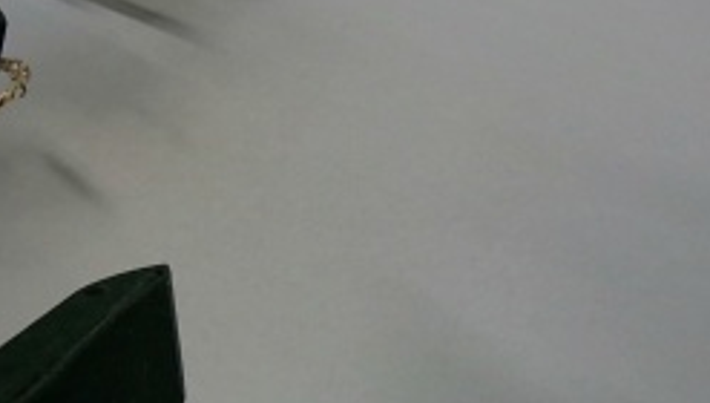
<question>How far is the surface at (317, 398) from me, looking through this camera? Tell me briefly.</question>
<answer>Relative to the camera, the surface at (317, 398) sits at a depth of 5.9 in.</answer>
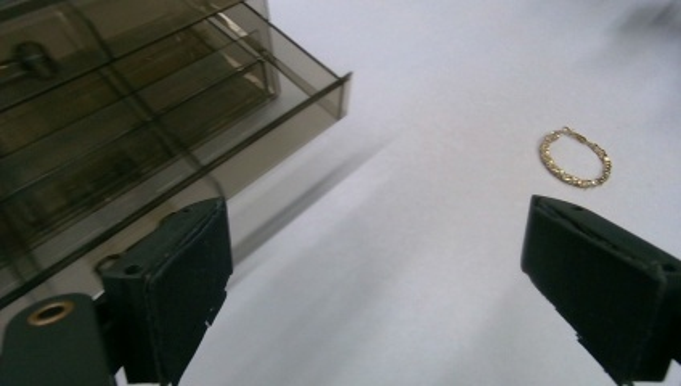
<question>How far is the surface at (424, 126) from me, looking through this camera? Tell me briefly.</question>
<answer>Relative to the camera, the surface at (424, 126) sits at a depth of 9.1 in.</answer>
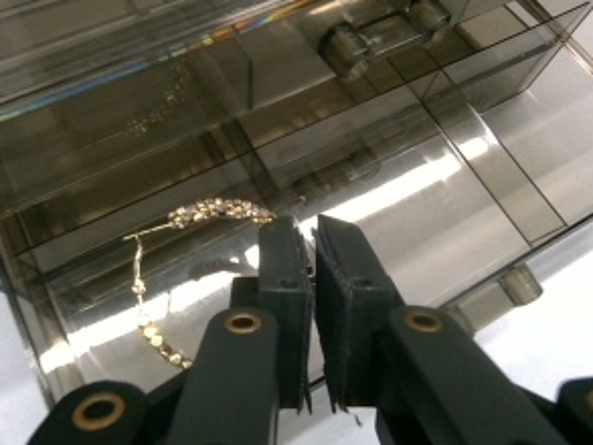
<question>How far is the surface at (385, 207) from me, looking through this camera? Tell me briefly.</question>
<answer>Relative to the camera, the surface at (385, 207) sits at a depth of 7.6 in.</answer>
